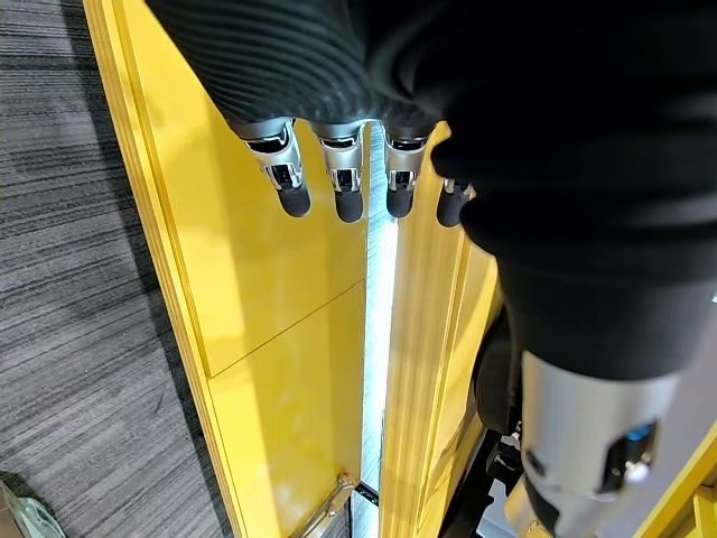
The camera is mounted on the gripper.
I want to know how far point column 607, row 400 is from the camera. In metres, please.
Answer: 0.065 metres
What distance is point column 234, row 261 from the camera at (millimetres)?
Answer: 516 millimetres
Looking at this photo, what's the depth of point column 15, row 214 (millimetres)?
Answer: 439 millimetres
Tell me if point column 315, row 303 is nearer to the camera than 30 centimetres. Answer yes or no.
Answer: no
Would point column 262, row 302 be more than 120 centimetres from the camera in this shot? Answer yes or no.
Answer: no
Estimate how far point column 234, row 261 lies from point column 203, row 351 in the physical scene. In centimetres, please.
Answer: 13.7 centimetres
